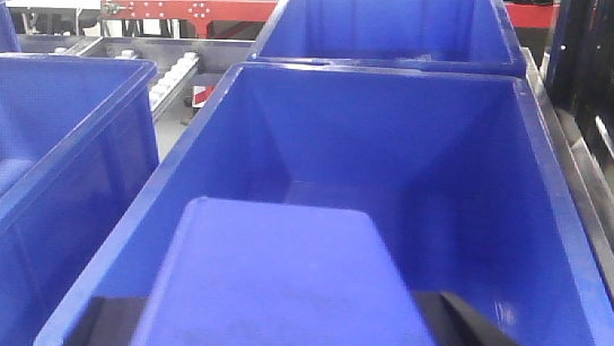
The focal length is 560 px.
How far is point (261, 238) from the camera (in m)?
0.10
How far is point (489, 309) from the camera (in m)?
0.57
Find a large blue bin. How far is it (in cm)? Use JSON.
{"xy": [413, 17], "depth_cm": 111.5}
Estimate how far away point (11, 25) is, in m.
1.05
